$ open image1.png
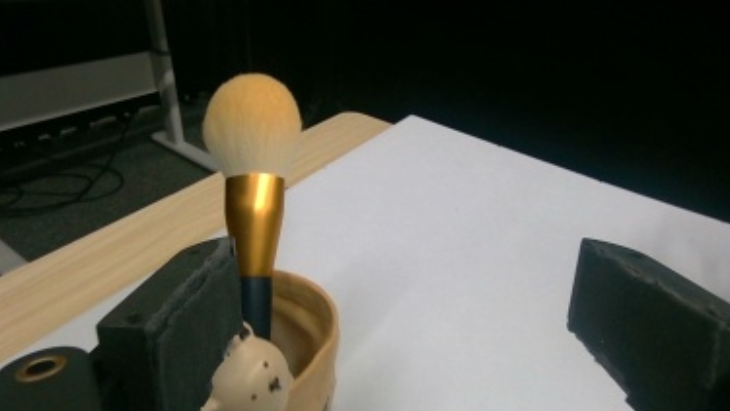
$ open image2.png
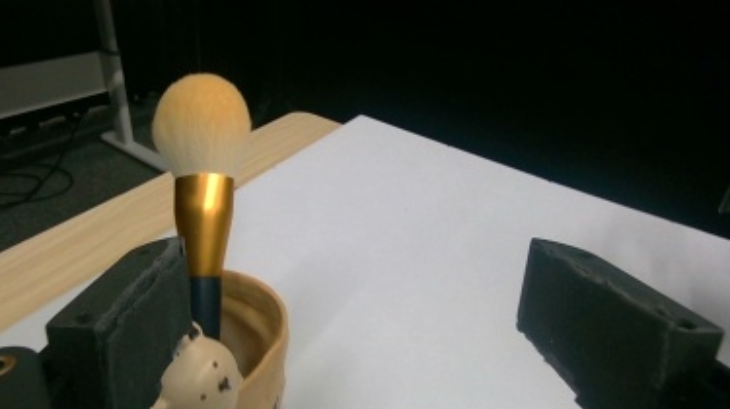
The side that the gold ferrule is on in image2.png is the left.
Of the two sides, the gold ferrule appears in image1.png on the left.
